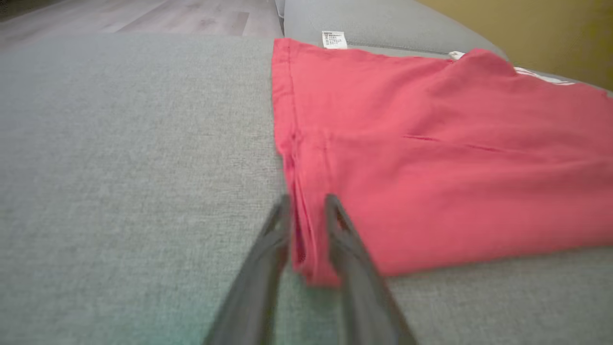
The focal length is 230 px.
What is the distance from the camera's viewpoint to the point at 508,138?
0.16 meters

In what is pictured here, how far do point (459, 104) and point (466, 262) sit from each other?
0.14m

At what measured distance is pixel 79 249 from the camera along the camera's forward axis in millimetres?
97

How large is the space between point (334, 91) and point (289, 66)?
56 mm

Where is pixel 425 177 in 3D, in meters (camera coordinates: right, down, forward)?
(0.069, -0.004, 0.135)

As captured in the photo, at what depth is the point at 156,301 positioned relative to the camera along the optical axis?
0.09 m

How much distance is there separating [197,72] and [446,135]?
0.685 ft

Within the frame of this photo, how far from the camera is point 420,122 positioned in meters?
0.17

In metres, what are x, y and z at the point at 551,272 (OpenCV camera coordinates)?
(0.128, 0.046, 0.116)

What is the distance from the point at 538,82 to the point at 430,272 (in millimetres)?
262

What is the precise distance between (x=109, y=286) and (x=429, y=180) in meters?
0.16

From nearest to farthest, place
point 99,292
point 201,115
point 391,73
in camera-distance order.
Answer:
1. point 99,292
2. point 201,115
3. point 391,73

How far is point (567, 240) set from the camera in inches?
4.67

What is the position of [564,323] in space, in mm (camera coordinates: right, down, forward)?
(122, 66, 103)

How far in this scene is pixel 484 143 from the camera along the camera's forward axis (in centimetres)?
16.0

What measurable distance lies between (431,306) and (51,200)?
0.611 ft

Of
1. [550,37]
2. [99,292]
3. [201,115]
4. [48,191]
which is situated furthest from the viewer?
[550,37]

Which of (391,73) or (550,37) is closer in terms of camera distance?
(391,73)

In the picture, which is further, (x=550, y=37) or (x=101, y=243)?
(x=550, y=37)

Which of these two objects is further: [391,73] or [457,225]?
[391,73]

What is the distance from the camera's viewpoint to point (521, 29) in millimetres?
614

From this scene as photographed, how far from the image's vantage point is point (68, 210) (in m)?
0.11

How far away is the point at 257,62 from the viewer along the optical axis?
23.2 cm
